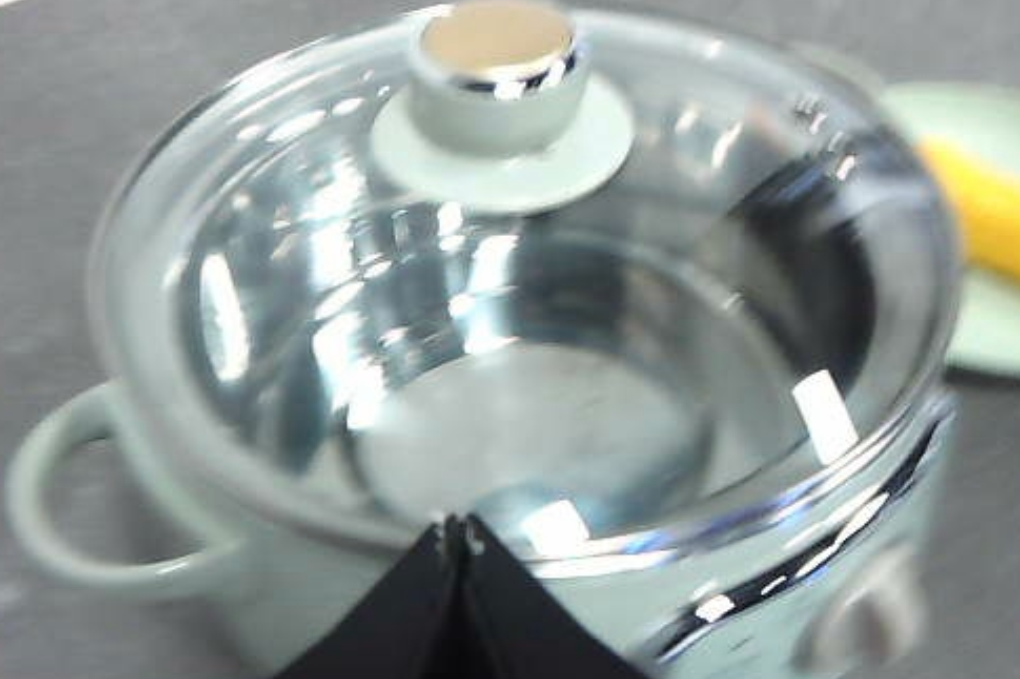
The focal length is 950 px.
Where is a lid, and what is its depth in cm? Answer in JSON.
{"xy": [434, 343], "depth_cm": 37.5}
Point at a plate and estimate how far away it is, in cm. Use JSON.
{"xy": [1014, 333], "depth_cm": 40.5}
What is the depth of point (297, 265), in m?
0.34
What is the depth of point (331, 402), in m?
0.35
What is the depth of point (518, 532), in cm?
32.5
